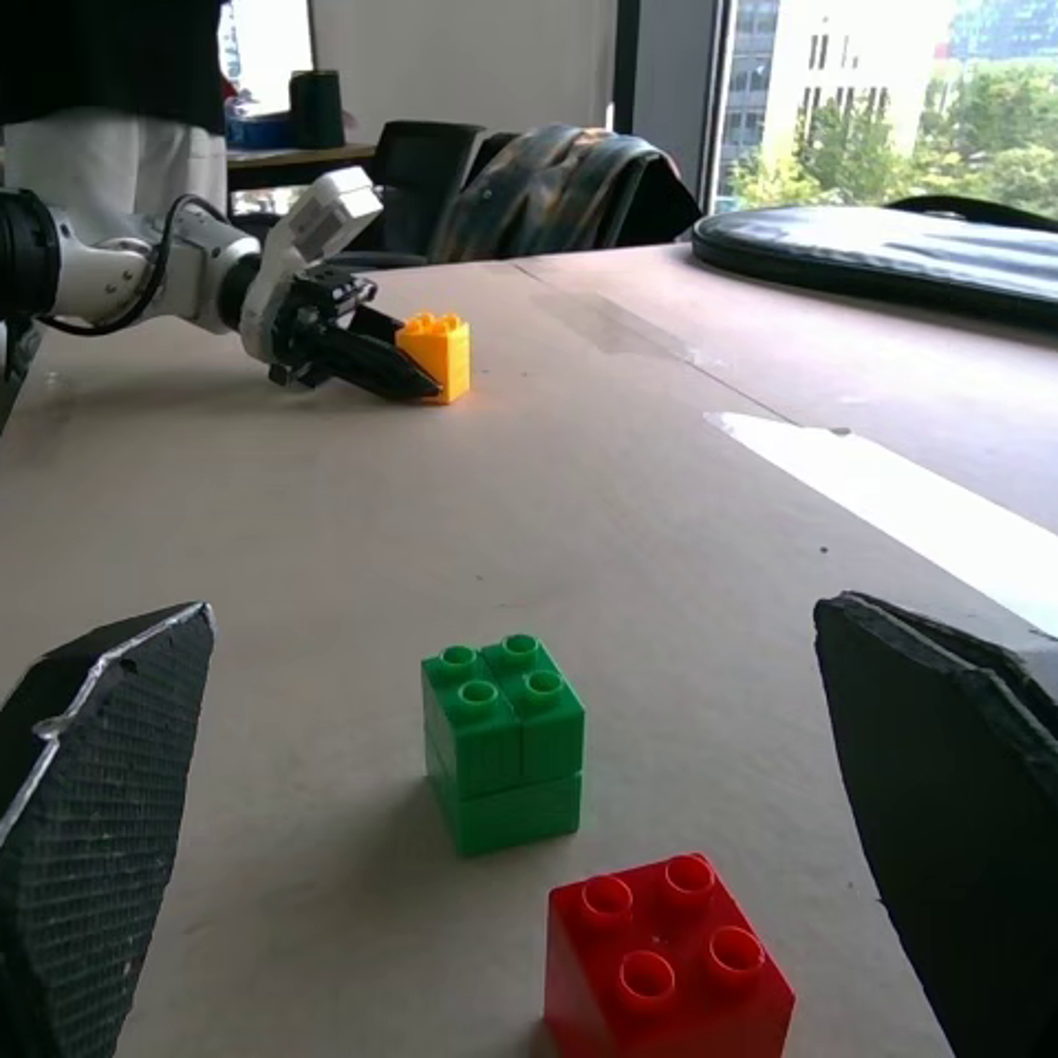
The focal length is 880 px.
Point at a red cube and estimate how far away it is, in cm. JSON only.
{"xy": [660, 970], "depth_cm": 13.9}
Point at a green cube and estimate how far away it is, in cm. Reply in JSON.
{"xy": [541, 810], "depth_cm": 20.8}
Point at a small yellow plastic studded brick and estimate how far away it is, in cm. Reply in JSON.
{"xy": [435, 340], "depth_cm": 46.5}
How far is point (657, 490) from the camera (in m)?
0.373
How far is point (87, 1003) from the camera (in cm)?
6.8
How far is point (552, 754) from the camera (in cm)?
20.0
